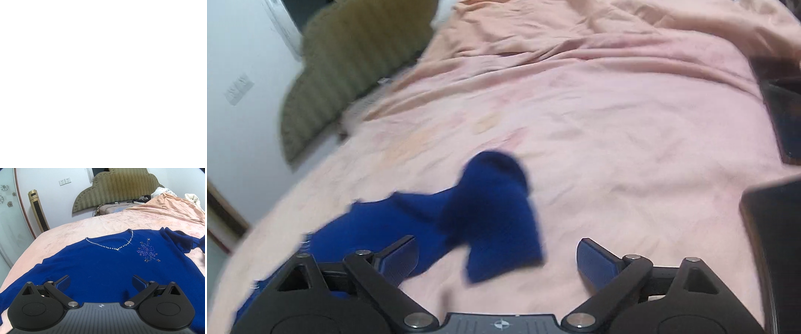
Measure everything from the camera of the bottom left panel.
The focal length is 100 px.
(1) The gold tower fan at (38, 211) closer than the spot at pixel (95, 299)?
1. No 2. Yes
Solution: 1
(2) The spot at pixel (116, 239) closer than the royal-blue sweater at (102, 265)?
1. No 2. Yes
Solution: 1
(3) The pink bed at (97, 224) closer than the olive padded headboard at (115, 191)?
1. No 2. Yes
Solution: 2
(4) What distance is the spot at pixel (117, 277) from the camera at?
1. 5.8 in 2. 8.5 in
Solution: 2
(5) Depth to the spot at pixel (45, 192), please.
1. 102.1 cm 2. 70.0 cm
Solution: 1
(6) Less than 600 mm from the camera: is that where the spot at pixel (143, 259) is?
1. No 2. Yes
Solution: 2
